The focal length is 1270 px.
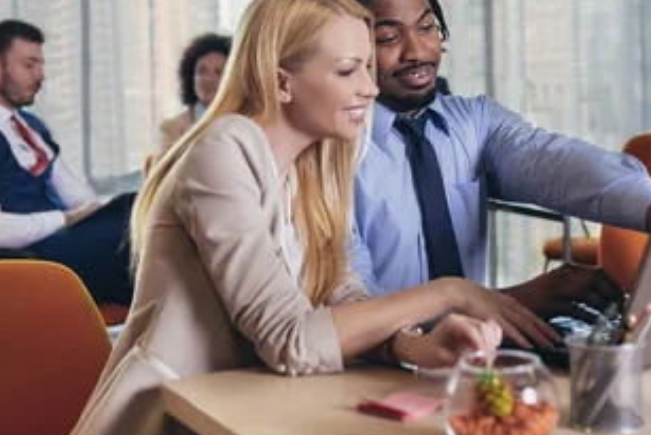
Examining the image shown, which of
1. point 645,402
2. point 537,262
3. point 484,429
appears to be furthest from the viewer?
point 537,262

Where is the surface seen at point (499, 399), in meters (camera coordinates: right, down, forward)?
(0.18, 0.19, 1.34)

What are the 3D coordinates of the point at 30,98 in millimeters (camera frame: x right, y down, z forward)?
(-1063, -429, 4589)

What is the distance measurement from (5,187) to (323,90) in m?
2.74

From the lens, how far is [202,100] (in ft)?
17.7

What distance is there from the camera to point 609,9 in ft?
21.6

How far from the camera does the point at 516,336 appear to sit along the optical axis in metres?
1.79

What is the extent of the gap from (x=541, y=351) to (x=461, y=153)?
2.46 feet

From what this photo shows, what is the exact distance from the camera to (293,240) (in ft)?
6.34

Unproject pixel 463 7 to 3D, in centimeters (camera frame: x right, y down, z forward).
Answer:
(69, -105, 628)

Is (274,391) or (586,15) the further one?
(586,15)

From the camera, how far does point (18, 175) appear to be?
4.44m

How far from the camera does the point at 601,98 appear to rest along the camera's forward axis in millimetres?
6600

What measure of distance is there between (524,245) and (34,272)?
4547mm

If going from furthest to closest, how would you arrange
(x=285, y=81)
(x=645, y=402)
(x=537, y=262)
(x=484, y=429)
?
1. (x=537, y=262)
2. (x=285, y=81)
3. (x=645, y=402)
4. (x=484, y=429)

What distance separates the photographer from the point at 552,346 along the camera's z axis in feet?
5.87

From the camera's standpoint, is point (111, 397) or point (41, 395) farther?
point (41, 395)

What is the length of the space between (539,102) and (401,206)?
4237 mm

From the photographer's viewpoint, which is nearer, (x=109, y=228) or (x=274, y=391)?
(x=274, y=391)

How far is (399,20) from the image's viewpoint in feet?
7.81

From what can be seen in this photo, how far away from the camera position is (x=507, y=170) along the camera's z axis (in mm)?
2478

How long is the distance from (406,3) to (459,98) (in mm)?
252

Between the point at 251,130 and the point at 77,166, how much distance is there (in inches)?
160
